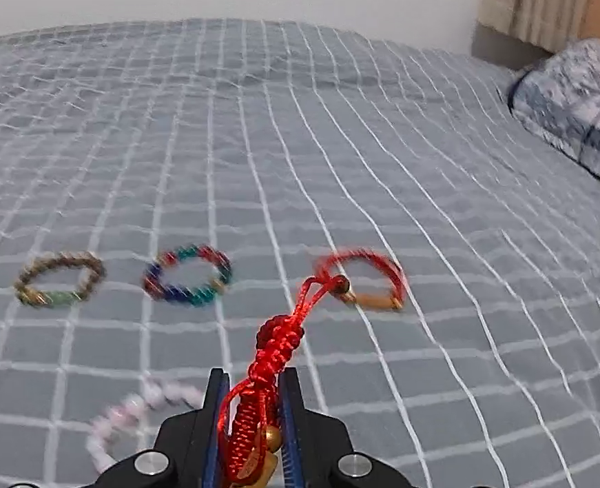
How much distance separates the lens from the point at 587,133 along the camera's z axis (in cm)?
68.3

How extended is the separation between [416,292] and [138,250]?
0.724ft

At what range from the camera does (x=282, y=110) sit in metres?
0.694

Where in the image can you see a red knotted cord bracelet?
(280, 347)

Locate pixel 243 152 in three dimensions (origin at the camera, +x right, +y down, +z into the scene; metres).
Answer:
(-0.069, -0.114, 0.519)

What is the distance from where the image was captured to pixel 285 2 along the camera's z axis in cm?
103.6

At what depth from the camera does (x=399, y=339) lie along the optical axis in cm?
28.2

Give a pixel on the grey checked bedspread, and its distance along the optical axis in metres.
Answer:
[452, 244], 0.389 metres

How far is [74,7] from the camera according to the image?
918 mm

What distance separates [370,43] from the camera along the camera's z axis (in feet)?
3.414

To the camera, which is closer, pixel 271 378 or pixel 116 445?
pixel 271 378

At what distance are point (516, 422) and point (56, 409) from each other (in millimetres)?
281

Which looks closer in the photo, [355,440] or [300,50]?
[355,440]

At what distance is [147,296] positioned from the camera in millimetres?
279

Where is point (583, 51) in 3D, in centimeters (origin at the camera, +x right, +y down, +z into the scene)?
(70.2, -48.0, 79.0)

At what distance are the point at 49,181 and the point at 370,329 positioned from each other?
0.365 m

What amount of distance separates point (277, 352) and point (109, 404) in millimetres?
147

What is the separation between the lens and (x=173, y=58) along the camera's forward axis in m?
0.833

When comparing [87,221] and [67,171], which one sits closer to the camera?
[87,221]
